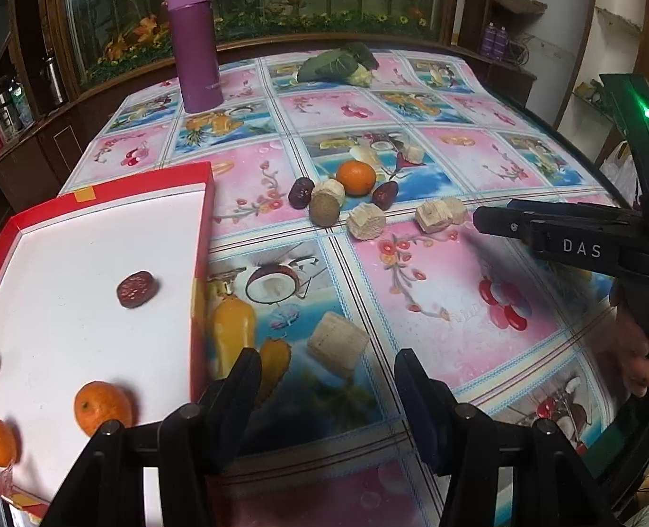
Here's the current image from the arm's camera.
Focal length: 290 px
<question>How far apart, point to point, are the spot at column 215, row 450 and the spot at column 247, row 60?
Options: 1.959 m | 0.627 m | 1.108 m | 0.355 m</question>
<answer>0.627 m</answer>
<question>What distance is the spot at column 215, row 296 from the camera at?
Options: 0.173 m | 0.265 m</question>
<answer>0.173 m</answer>
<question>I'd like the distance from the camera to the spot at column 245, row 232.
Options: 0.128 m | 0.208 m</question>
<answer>0.208 m</answer>
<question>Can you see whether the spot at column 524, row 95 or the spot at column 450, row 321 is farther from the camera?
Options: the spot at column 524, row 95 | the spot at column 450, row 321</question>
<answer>the spot at column 524, row 95</answer>
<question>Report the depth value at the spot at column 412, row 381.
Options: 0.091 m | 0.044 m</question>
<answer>0.091 m</answer>
